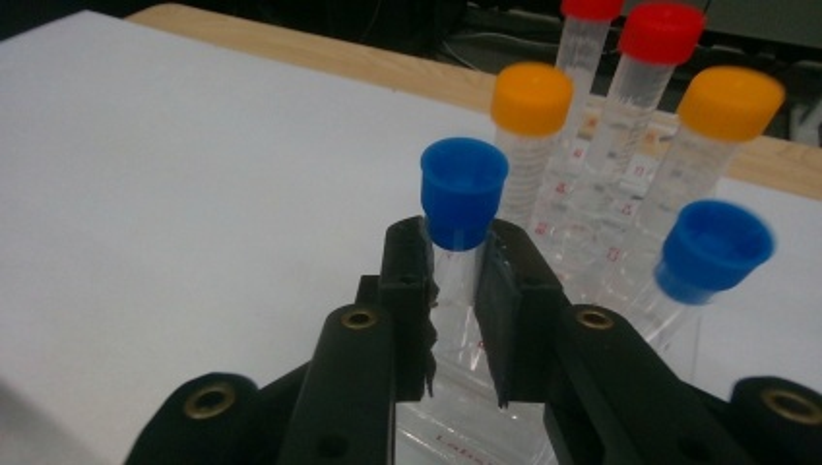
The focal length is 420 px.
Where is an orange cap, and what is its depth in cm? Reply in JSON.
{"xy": [536, 88], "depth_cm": 11.0}
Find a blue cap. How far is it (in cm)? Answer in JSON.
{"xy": [464, 163], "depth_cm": 6.8}
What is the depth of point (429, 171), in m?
0.066
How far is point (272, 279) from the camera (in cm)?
21.9
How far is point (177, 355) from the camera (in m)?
0.191
